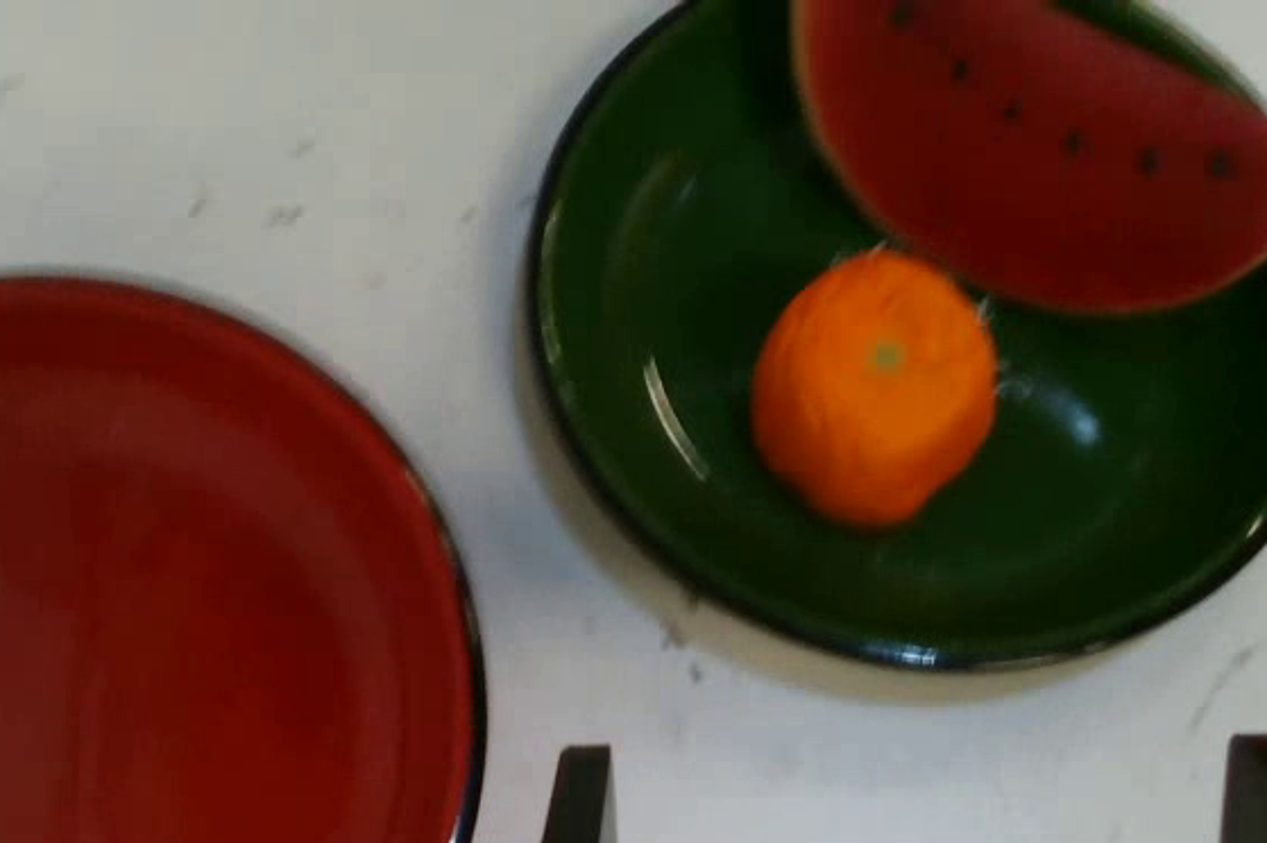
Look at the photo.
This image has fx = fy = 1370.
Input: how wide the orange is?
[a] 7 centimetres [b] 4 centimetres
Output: [a] 7 centimetres
